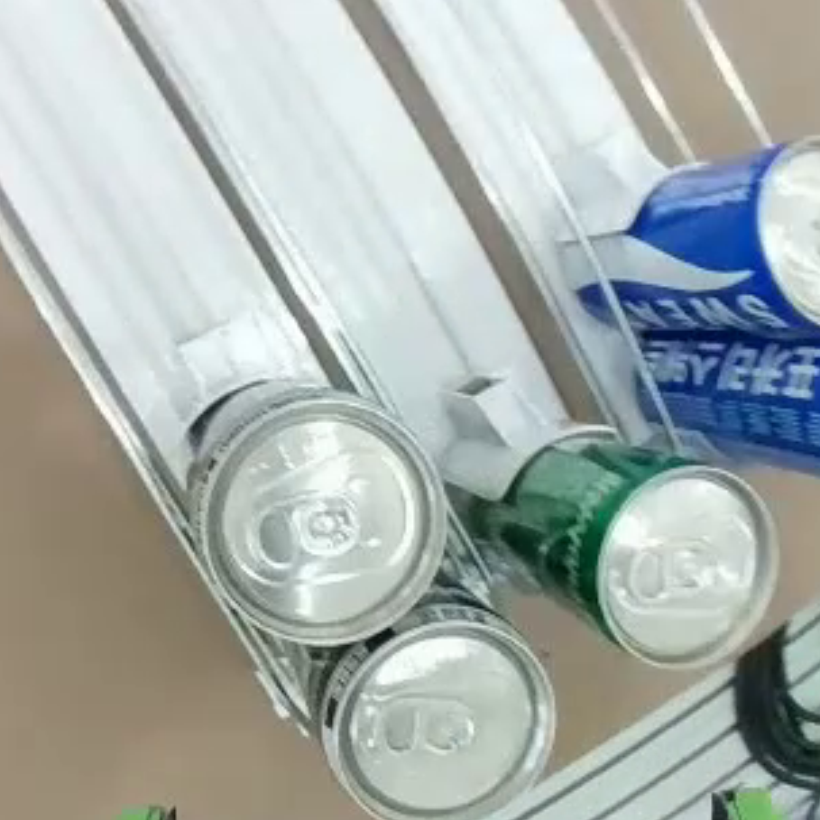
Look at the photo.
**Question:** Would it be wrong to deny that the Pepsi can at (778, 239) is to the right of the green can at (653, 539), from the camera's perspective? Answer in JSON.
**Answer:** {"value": "yes"}

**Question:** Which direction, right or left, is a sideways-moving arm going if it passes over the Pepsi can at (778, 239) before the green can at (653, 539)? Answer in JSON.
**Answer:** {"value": "left"}

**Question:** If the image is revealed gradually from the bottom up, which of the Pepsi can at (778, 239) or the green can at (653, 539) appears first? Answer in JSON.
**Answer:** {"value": "the green can"}

